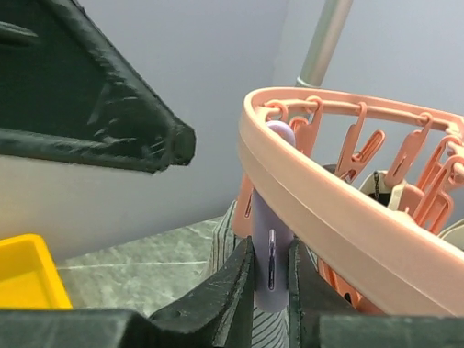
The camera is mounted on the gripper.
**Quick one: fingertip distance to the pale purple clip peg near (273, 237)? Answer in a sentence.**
The separation between the fingertips and the pale purple clip peg near (273, 237) measures 0.016 m.

